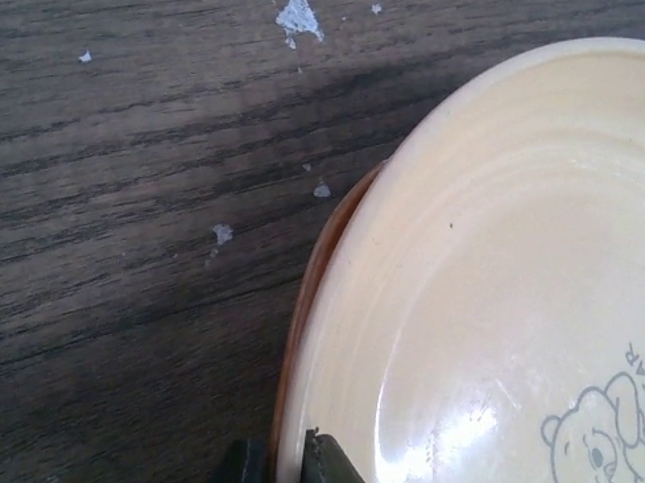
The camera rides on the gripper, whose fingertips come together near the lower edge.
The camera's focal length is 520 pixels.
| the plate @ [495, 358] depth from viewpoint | 12.7 centimeters. |
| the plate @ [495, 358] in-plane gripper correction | 5.2 centimeters to the right and 0.1 centimeters up. |
